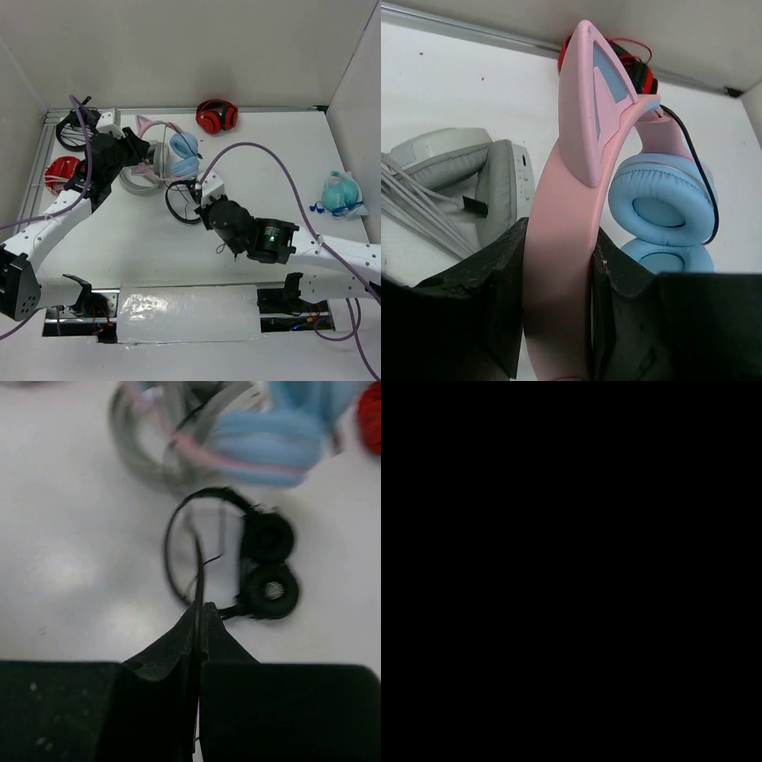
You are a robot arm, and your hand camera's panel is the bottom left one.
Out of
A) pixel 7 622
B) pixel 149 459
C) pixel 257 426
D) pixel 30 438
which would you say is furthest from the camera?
pixel 30 438

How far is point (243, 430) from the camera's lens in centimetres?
23.4

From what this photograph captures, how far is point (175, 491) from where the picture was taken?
0.44 meters

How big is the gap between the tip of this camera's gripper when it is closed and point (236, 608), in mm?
220

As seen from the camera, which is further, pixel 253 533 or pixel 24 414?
pixel 24 414

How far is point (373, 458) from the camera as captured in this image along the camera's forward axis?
48.9cm

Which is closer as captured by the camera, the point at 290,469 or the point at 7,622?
the point at 290,469

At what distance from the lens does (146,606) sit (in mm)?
381

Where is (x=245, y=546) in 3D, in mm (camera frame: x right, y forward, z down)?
(69, 386, -31)

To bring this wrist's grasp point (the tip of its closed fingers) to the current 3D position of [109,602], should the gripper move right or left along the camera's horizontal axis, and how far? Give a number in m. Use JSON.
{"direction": "left", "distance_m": 0.102}

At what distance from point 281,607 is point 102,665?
340 millimetres

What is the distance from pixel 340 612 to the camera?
0.40m

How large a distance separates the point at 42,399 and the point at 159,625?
1.234 ft

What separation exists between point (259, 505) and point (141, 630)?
236mm

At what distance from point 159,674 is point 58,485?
41.8 centimetres

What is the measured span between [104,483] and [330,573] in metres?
0.33

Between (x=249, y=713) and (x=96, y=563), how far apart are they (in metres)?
0.38

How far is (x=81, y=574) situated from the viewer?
388mm

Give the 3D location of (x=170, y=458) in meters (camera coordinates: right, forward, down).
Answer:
(-0.029, 0.454, -0.164)

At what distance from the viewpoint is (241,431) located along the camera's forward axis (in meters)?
0.23

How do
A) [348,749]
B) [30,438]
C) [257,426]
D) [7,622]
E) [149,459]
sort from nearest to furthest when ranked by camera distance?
[348,749] < [257,426] < [7,622] < [149,459] < [30,438]

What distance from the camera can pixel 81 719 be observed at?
0.03 m

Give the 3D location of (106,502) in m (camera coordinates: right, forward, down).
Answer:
(-0.111, 0.423, -0.092)

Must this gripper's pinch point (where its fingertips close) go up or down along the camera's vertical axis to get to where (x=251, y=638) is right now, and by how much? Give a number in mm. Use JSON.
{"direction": "down", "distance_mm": 64}

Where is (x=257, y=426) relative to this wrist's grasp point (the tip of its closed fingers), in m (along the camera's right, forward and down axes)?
(0.045, 0.082, -0.128)

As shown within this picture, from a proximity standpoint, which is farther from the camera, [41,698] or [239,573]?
[239,573]

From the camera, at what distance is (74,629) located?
366 mm
